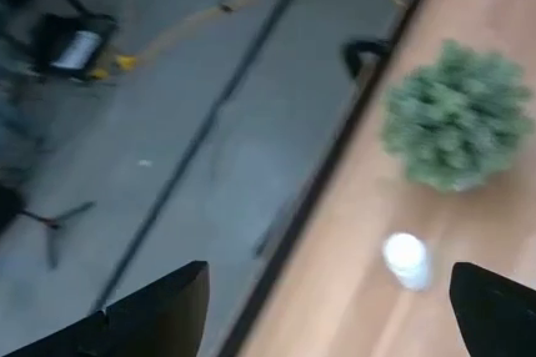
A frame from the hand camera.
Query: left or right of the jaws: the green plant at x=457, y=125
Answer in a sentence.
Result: Relative to my fingers, the green plant at x=457, y=125 is on my right.
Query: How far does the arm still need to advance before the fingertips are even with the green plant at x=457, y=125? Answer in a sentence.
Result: The fingertips would come level with the green plant at x=457, y=125 after a forward move of 28 cm.
